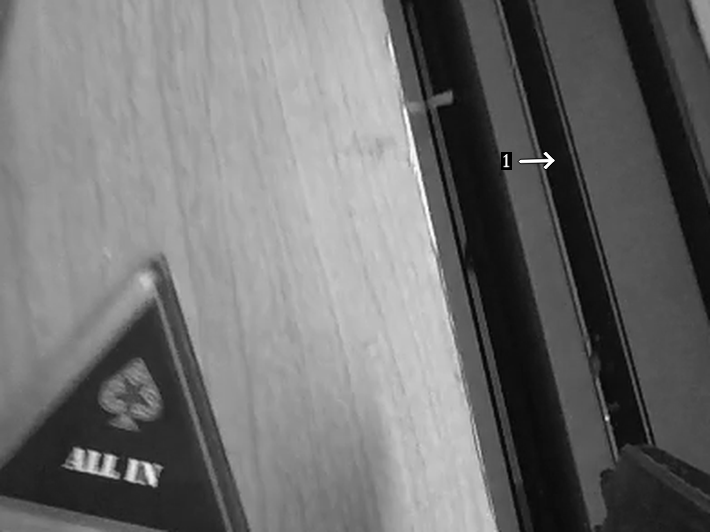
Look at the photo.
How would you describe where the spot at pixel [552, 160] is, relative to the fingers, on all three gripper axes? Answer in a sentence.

To touch the spot at pixel [552, 160], the robot must shift its gripper 6.7 centimetres right, 1.8 centimetres up and 8.6 centimetres forward.

